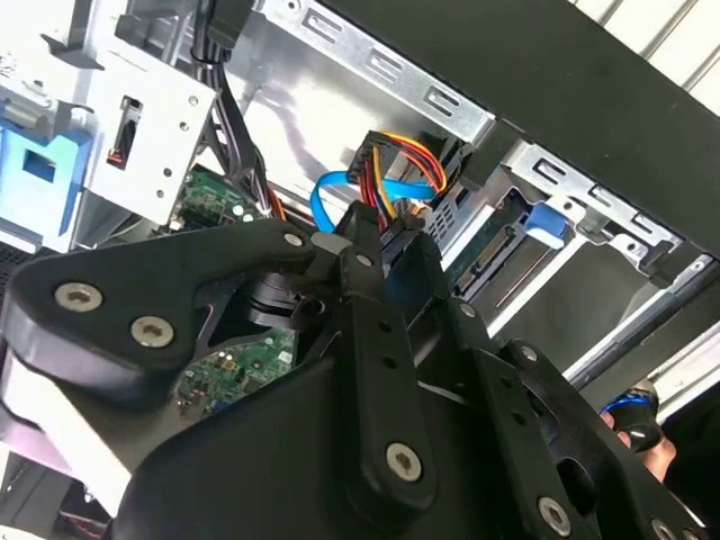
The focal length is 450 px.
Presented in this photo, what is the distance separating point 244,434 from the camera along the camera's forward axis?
0.210 feet

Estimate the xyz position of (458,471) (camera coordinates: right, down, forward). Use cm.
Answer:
(1.7, 3.4, 7.5)

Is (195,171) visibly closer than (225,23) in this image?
No

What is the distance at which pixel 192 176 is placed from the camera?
1.063ft

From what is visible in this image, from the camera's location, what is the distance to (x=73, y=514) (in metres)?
0.318

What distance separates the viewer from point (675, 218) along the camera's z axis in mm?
160

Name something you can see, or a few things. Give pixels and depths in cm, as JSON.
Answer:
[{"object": "disk", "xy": [502, 239], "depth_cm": 19.2}]

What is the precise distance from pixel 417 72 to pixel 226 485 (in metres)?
0.127

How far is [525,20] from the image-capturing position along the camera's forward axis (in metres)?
0.128

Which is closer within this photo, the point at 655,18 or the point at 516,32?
the point at 516,32

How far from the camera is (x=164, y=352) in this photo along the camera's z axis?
6.6 centimetres

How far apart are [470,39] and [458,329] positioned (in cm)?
8.6

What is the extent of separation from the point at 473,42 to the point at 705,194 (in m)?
0.100

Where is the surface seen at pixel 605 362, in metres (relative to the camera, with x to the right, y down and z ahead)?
(0.113, 0.043, 0.203)

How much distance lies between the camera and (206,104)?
155 mm

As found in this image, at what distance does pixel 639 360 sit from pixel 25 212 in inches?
10.37

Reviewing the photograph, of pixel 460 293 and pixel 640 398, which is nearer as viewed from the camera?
pixel 460 293

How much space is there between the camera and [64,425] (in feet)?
0.206
